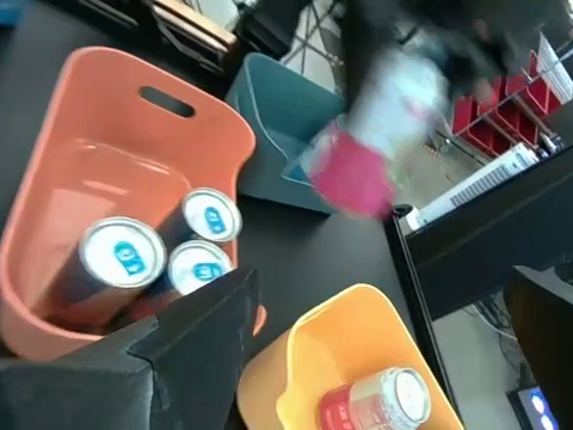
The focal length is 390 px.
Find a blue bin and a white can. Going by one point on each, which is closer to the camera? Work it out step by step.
Blue bin: at (287, 106), depth ≈ 64.5 cm
White can: at (380, 404), depth ≈ 39.4 cm
Comparison: 39.4 < 64.5
Closer to the camera: white can
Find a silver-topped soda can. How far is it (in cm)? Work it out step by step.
Pixel: (115, 263)
Edge pixels: (76, 248), (129, 301)
Size in pixels = √((129 − 76)² + (301 − 248)²) = 75 px
Physical size ≈ 4.7 cm
Depth = focal length × physical size / size in pixels = 390 × 4.7 / 75 = 24.4 cm
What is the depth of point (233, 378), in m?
0.089
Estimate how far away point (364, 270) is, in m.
0.680
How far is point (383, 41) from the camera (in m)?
0.248
